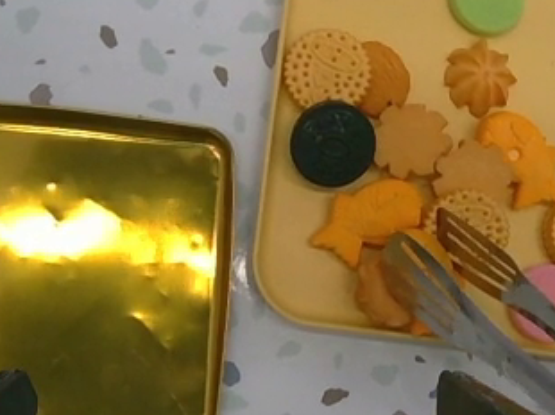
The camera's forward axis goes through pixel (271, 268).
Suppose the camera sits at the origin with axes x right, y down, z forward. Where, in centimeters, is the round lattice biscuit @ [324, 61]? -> (2.9, -11.3, 38.0)
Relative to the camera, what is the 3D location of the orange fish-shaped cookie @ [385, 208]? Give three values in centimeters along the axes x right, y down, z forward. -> (6.1, -3.2, 37.5)
